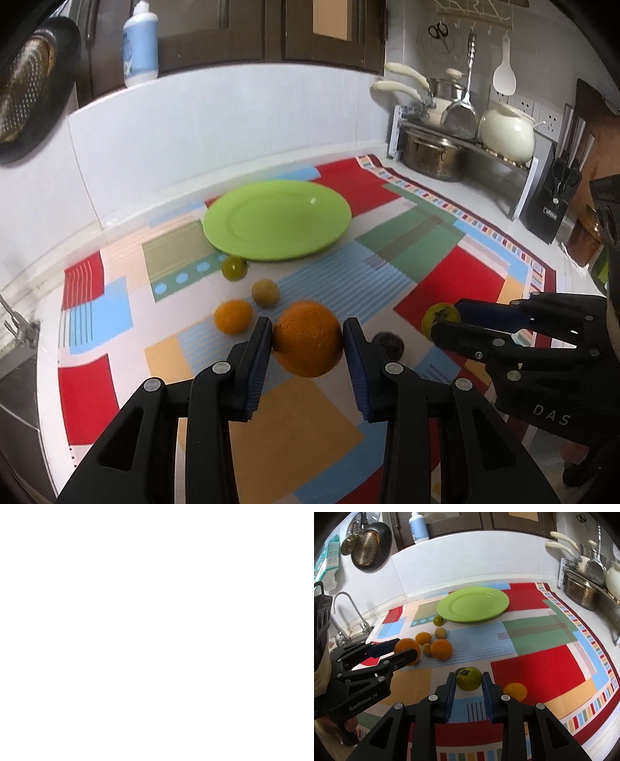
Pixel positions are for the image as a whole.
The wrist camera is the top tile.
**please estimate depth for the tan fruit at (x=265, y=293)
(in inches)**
9.0 inches

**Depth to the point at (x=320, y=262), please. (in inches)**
11.4 inches

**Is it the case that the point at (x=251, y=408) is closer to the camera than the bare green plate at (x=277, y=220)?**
yep

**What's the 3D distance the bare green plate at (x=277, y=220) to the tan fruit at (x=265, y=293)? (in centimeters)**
15.4 centimeters

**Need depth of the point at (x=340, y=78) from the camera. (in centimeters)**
40.1 centimeters

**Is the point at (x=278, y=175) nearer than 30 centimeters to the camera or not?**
nope

